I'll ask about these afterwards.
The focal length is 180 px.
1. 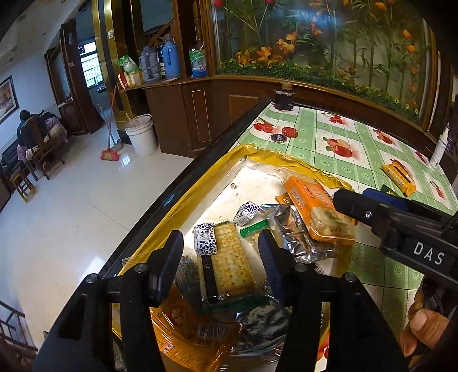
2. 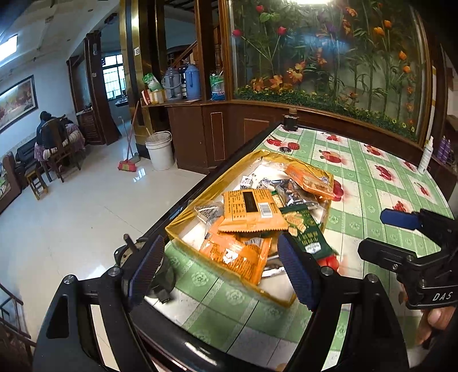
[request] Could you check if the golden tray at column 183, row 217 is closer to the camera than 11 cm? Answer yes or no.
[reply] no
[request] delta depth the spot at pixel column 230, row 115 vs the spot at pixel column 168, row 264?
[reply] About 128.0 cm.
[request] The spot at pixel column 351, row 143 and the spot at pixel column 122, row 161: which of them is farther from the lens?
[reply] The spot at pixel column 122, row 161 lies farther out.
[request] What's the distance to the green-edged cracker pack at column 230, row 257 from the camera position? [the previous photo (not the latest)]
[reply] It's 15.2 cm away.
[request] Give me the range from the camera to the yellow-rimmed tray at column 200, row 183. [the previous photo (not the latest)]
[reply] Looks like 20.9 cm.
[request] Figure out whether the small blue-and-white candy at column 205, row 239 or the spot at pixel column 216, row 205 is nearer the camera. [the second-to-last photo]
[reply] the small blue-and-white candy at column 205, row 239
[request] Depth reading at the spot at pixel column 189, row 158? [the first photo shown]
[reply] About 164.3 cm.
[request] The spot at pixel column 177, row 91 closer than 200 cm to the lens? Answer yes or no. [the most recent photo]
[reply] yes
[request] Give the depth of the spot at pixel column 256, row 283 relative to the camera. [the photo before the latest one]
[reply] 13.5 cm from the camera.
